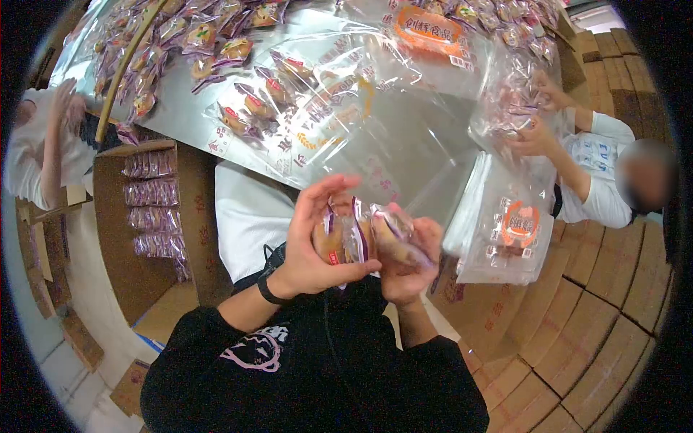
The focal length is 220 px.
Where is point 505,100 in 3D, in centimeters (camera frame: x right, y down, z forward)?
(44.6, -31.1, 42.1)

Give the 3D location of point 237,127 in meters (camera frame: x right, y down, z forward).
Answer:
(-0.168, -0.140, 0.310)

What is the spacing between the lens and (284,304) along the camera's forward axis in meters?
0.31

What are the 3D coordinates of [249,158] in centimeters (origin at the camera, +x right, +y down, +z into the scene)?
(-17.0, -10.3, 37.5)

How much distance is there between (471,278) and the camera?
46.0cm

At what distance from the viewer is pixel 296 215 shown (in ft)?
0.76

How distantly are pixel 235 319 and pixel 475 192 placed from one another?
531 mm

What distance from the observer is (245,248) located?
1.483 feet

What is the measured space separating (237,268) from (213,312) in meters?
0.15

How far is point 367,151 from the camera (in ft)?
1.33

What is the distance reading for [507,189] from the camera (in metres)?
0.44

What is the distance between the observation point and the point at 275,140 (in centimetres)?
37.7

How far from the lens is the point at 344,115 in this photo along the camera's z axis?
1.266 feet

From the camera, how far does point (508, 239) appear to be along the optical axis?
0.46 m

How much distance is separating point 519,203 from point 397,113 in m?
0.40
